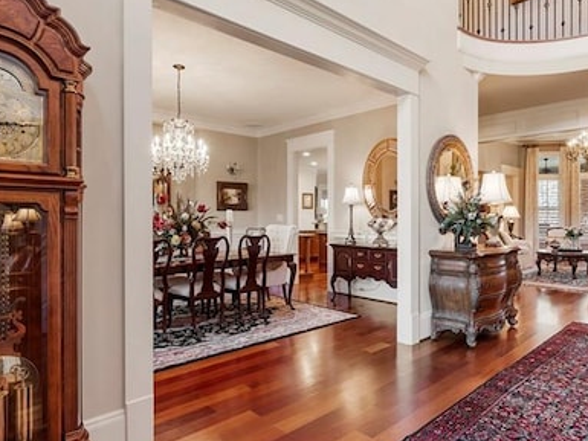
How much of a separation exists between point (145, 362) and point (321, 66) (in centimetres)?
227

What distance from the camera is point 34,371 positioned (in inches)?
63.1

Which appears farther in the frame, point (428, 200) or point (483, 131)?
point (483, 131)

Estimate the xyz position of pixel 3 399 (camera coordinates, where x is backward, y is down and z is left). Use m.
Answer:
(-1.55, 0.62, 1.00)

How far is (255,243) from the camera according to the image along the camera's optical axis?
14.6 feet

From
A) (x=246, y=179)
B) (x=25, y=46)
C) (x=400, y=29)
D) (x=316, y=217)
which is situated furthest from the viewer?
(x=316, y=217)

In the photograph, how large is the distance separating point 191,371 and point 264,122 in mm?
5446

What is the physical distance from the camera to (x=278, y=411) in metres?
2.47

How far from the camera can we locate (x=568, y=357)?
3.16m

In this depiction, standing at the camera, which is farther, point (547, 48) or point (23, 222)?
point (547, 48)

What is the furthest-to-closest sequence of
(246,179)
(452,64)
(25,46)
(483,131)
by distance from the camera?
(246,179) → (483,131) → (452,64) → (25,46)

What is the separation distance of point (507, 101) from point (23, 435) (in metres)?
6.63

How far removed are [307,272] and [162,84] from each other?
453cm

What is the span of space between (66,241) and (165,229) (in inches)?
106

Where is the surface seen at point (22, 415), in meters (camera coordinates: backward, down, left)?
(-1.57, 0.69, 0.96)

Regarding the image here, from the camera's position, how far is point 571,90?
17.7 feet

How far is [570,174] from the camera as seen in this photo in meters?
9.82

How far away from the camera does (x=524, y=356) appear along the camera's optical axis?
3.24 metres

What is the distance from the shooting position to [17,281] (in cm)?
160

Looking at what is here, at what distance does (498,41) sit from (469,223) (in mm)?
2617

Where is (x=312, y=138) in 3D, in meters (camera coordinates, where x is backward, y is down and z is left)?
(-7.18, -1.45, -0.36)

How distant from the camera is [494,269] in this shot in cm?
367

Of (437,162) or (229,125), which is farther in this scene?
(229,125)
